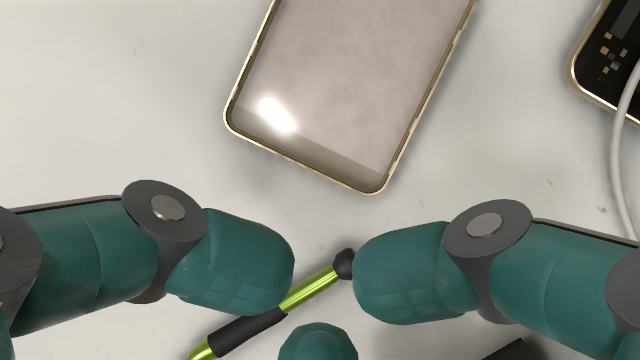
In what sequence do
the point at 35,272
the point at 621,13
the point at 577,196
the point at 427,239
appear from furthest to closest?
the point at 577,196
the point at 621,13
the point at 427,239
the point at 35,272

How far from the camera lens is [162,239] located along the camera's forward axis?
9.6 centimetres

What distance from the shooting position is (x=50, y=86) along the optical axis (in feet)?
0.841

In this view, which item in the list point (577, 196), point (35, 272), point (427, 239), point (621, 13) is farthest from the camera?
point (577, 196)

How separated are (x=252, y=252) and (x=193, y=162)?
158 mm

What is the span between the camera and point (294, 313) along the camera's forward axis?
26.4 cm

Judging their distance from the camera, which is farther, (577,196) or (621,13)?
(577,196)

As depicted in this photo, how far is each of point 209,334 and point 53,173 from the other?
0.101m

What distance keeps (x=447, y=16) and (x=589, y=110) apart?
73 mm

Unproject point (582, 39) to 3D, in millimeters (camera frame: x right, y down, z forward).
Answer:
(106, -57, 236)

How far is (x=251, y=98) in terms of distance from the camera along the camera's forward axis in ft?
0.828

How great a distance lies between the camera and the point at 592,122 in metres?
0.249

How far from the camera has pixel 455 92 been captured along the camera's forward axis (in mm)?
250

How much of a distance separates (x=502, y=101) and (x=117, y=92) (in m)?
0.167

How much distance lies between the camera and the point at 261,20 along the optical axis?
0.250m

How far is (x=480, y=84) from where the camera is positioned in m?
0.249

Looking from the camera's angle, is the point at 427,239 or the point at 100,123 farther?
the point at 100,123

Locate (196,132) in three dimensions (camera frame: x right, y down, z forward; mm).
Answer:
(-54, -21, 256)

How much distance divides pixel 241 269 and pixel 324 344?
0.094 feet

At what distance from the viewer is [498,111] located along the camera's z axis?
0.250 meters

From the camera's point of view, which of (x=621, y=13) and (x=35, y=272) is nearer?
(x=35, y=272)

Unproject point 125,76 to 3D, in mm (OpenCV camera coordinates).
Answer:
(-85, -45, 255)

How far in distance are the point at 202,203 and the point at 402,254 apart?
0.167 meters
